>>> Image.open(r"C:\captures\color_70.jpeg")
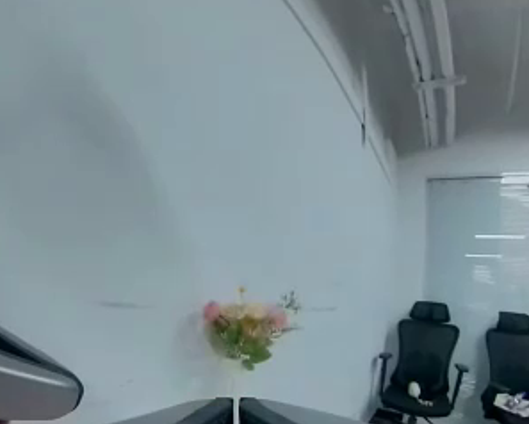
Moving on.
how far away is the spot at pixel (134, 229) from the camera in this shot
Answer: About 0.41 metres.
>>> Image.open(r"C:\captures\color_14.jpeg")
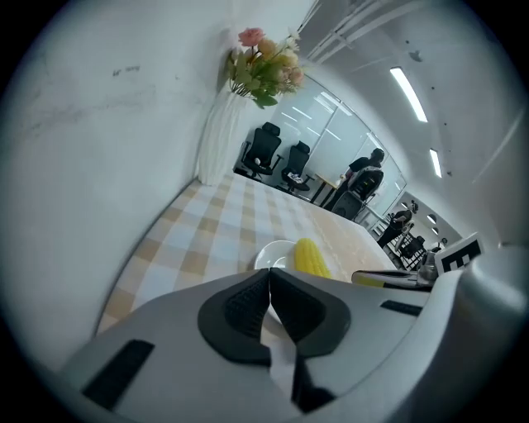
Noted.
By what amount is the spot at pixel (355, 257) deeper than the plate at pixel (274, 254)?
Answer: About 0.12 metres.
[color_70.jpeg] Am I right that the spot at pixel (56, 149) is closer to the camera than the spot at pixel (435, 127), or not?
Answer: Yes.
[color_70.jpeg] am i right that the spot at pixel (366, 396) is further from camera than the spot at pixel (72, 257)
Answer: Yes.
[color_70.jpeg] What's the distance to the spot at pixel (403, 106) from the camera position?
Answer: About 2.77 metres.
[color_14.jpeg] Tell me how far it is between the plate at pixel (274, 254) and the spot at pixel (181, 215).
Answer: About 0.17 metres.
